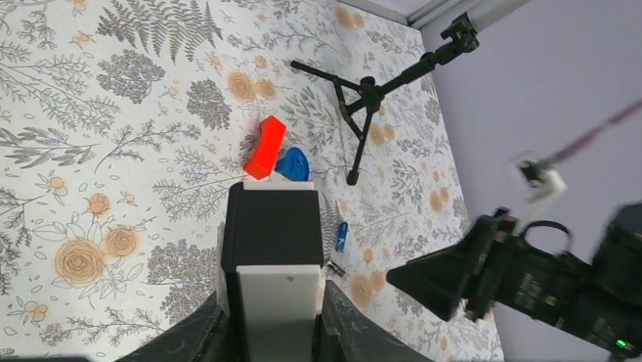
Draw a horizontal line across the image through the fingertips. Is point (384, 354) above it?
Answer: No.
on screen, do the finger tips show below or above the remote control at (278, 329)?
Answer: Above.
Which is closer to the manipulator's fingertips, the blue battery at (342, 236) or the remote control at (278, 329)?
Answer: The remote control.
